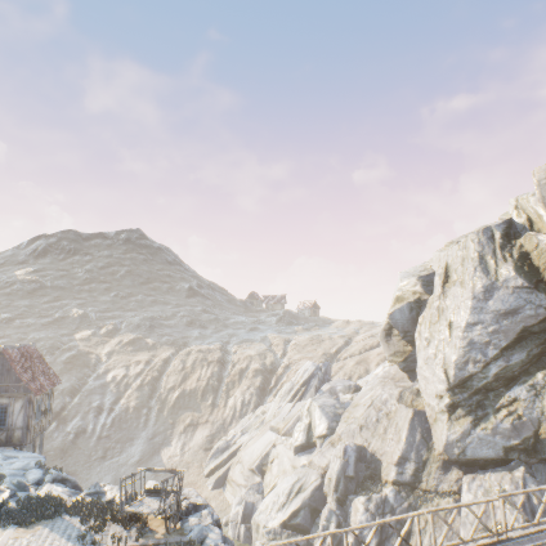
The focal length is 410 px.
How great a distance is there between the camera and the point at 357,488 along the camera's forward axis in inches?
1243

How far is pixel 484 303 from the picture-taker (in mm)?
26428

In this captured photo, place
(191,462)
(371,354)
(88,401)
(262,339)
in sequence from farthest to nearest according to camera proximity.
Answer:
1. (262,339)
2. (371,354)
3. (88,401)
4. (191,462)

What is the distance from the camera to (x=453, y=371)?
27.2 m

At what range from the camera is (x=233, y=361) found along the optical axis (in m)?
67.0

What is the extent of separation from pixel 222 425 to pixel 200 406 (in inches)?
204

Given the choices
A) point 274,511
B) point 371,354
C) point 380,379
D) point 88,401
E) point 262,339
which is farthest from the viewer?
point 262,339

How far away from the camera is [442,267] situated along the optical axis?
109 ft

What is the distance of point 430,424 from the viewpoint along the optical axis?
1219 inches

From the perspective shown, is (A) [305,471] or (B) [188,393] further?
(B) [188,393]

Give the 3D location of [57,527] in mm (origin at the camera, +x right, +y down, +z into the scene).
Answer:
(-7813, 9052, 14997)

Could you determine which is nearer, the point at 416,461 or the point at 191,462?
the point at 416,461

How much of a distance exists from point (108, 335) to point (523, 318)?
70.0m

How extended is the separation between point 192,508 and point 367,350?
5157 cm

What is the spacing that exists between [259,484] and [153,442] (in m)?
17.3

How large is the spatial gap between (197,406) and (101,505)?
4096cm

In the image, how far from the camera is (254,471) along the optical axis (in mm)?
40405

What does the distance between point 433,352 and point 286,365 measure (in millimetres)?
35918

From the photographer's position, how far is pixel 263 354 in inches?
2712

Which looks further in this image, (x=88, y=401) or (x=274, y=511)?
(x=88, y=401)

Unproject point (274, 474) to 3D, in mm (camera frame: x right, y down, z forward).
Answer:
(-144, 17521, 38449)

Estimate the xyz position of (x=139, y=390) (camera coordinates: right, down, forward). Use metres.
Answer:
(-19.10, 16.43, 58.29)

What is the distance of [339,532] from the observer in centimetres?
1226
